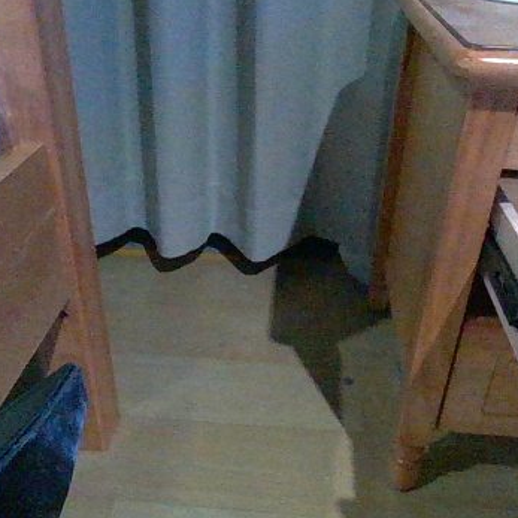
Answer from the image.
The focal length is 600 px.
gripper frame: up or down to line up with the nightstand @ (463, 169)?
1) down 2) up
1
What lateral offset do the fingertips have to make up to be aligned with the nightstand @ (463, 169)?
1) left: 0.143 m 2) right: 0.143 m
2
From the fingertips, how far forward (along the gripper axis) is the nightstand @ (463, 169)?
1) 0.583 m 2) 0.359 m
2
